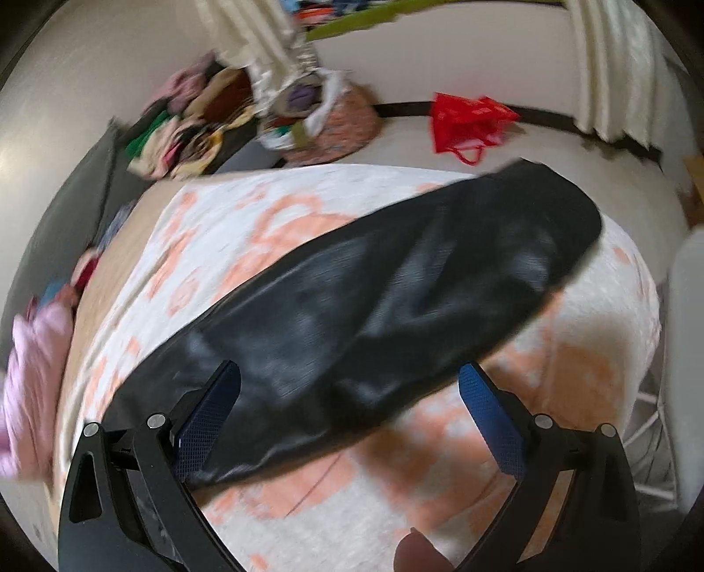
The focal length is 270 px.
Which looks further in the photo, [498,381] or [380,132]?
[380,132]

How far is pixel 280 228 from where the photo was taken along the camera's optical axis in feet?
0.85

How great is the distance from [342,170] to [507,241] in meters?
0.21

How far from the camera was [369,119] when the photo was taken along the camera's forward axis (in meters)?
1.24

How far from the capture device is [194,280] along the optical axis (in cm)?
29.4

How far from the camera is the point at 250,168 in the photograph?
4.220 feet

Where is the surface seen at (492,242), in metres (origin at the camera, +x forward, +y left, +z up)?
(0.125, -0.074, 0.024)

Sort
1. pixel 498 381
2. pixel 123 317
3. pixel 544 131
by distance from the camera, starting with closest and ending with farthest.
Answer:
pixel 498 381, pixel 123 317, pixel 544 131

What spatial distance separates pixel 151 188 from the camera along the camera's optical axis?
1.26m

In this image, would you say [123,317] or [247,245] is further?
[123,317]

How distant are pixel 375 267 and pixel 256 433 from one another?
0.11 meters

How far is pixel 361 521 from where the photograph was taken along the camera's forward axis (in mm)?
104

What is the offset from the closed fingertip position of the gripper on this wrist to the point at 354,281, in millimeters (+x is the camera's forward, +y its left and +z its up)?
(15, -1, 41)

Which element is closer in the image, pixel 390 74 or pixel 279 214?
pixel 279 214

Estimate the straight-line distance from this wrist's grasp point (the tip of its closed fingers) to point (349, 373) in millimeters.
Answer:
6

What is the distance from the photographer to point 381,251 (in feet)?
0.47

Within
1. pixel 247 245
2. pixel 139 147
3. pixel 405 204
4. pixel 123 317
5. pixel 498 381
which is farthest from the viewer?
pixel 139 147

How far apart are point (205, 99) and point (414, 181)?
5.136 ft

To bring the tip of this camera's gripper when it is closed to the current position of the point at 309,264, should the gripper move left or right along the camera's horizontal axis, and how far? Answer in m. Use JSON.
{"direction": "left", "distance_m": 0.025}

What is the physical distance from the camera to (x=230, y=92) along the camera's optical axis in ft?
3.79

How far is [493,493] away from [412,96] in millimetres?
1582

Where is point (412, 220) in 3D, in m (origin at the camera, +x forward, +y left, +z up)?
(0.143, -0.034, 0.038)

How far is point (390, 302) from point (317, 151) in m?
1.31

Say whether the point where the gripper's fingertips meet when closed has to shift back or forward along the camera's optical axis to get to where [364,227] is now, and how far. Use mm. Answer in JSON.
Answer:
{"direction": "forward", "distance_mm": 22}

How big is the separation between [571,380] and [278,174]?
0.40 m

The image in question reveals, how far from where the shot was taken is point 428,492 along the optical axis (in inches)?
4.02

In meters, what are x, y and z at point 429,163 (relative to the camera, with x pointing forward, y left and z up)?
(1.026, -0.337, 0.537)
